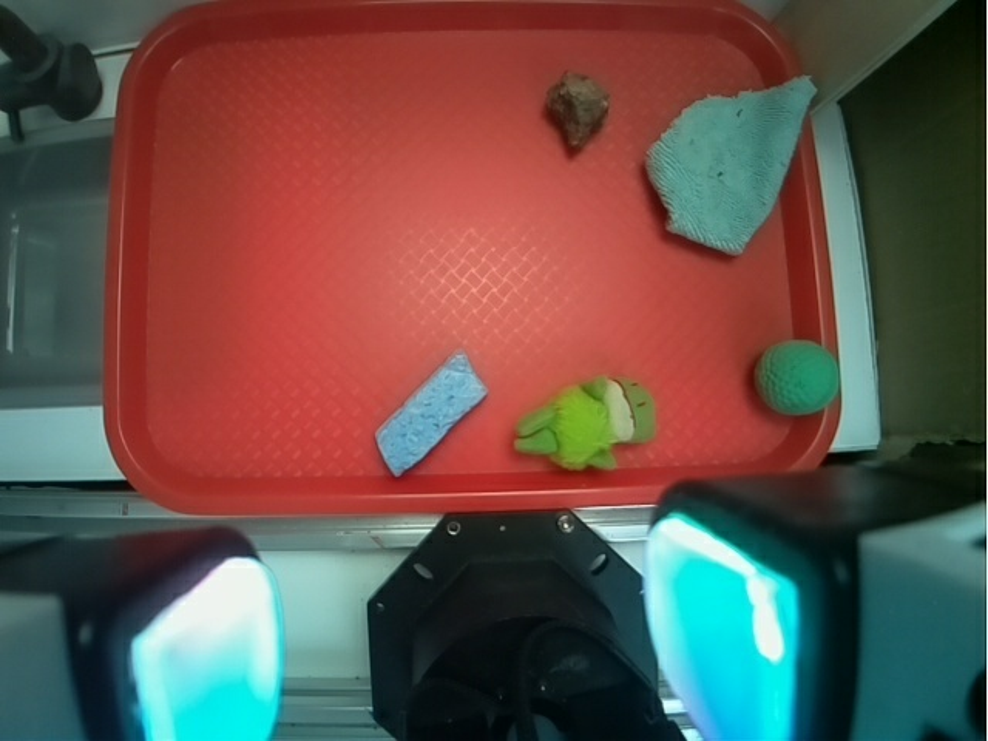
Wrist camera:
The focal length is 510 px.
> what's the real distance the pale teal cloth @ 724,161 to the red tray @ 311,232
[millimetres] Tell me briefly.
My estimate is 245 millimeters.
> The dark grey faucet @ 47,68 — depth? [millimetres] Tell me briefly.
It's about 263 millimeters away.
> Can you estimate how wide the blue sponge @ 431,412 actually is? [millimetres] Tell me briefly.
About 27 millimeters.
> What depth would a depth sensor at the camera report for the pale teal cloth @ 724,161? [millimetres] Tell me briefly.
That's 291 millimeters.
